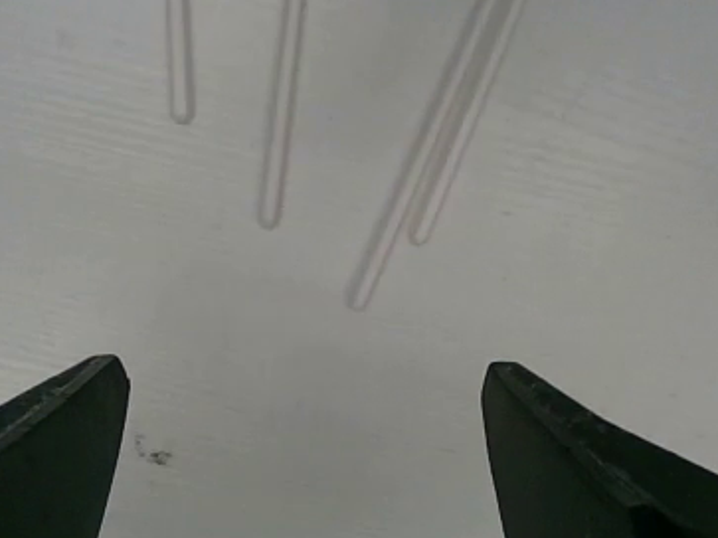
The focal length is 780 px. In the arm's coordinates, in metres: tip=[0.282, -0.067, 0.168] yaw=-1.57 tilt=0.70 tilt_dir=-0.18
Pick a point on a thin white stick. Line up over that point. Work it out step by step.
Thin white stick: at (285, 36)
Going straight down, the gripper lands at: (261, 254)
Offset right in the image: about 0.009 m
Offset up in the image: about 0.080 m
Image right, in the arm's axes = (cos(yaw), sin(yaw)) = (cos(-1.57), sin(-1.57)) = (0.001, -1.000)
Image up, in the arm's axes = (-sin(yaw), cos(yaw)) = (1.000, 0.001)
Move = offset right * image right + offset up * image up = 0.009 * (0.001, -1.000) + 0.080 * (1.000, 0.001) = (0.080, -0.009) m
New position = tip + move = (0.282, -0.067) + (0.080, -0.009) = (0.362, -0.076) m
Length of the move = sqrt(0.080^2 + (-0.009)^2) = 0.081 m
Lined up to begin with (within 0.02 m)? 0.081 >= 0.02, so no
